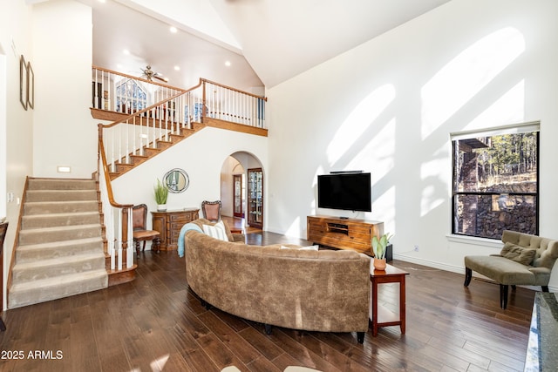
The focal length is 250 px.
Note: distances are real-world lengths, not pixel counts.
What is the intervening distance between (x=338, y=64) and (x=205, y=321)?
569 centimetres

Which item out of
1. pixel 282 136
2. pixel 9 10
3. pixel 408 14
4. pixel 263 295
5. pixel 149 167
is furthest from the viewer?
pixel 282 136

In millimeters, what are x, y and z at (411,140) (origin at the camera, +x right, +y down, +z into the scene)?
(2397, -823, 4457)

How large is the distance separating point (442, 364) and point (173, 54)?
29.7 ft

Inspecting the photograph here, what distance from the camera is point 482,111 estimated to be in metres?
3.69

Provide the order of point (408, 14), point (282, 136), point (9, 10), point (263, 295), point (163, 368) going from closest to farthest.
point (163, 368) < point (263, 295) < point (9, 10) < point (408, 14) < point (282, 136)

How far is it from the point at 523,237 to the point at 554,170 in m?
0.94

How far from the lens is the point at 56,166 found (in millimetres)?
5234

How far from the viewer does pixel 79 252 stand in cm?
357

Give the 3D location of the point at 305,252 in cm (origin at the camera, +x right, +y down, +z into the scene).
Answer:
(23, 58, 217)

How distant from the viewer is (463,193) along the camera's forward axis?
13.1 feet

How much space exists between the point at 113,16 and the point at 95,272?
19.6 feet

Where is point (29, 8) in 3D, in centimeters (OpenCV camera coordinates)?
(-450, -321, 443)

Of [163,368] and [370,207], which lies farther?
[370,207]

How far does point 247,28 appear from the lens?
6410 millimetres

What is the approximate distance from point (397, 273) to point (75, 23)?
25.6 feet

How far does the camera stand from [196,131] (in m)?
6.24

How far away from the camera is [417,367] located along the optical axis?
1.89m

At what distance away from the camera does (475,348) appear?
6.90 feet

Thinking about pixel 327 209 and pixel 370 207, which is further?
pixel 327 209

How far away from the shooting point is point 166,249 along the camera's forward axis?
526 cm

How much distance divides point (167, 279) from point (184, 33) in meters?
6.21
